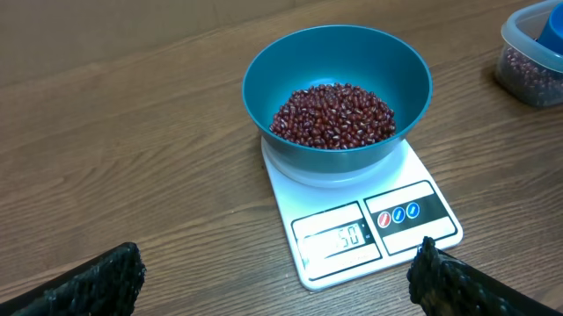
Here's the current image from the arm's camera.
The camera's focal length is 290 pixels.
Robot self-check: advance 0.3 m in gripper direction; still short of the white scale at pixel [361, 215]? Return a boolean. false
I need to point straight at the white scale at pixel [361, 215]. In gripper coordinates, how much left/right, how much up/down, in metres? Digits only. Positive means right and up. [0.074, -0.094]
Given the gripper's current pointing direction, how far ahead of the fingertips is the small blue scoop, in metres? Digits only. 0.278
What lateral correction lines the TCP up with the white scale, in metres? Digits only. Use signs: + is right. 0.074
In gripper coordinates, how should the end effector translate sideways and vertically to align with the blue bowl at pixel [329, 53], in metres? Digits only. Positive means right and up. [0.053, 0.037]
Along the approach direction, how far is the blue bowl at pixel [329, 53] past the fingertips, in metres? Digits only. 0.273
